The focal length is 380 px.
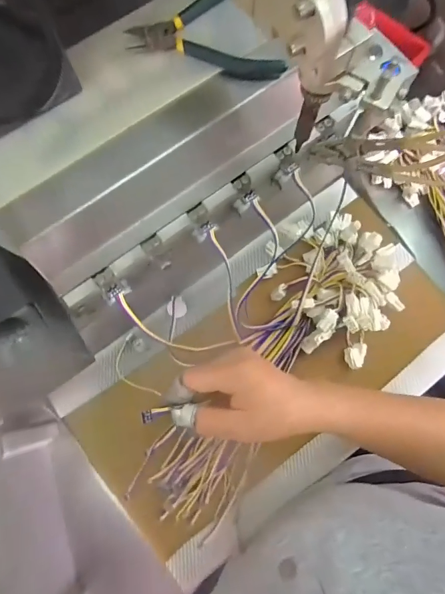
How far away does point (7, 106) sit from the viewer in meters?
0.275

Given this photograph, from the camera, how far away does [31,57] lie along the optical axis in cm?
26.7

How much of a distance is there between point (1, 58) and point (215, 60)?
15.3 centimetres

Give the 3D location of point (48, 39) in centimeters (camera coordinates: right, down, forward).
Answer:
(-12.4, -18.4, 27.0)

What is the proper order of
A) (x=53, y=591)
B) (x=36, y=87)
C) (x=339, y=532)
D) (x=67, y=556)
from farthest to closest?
(x=67, y=556) > (x=53, y=591) > (x=36, y=87) > (x=339, y=532)

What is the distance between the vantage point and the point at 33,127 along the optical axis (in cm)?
29.2

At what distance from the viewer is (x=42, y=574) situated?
380 millimetres

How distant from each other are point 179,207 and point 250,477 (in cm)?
30.8

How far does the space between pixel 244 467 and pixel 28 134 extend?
1.270 feet

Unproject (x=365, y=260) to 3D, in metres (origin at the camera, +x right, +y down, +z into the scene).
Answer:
(0.175, -0.045, 0.463)

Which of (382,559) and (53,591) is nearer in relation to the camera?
(382,559)

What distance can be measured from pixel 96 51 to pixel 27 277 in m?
0.186

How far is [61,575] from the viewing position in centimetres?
40.9

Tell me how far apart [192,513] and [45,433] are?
216 mm

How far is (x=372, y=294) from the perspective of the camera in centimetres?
43.4

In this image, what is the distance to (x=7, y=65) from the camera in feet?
0.850

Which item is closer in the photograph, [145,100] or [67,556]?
[145,100]

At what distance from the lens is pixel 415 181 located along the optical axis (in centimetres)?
52.6

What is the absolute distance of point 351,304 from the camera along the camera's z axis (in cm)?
40.8

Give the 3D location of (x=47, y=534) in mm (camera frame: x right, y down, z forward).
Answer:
(-191, 258, 410)

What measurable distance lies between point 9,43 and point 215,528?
0.467 metres

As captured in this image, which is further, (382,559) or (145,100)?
(145,100)

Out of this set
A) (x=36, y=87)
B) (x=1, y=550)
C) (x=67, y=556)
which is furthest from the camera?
(x=67, y=556)
